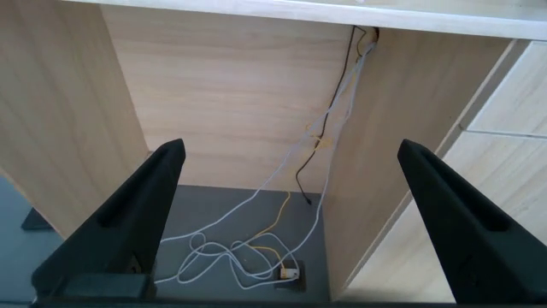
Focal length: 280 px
How far is the point at (361, 140) from me, looking through this camera? (Unit: m)
0.833
What distance is the point at (391, 54) from the camera at? (Unit: m)
0.676
Find the depth of the point at (180, 210). (Unit: m)
1.234
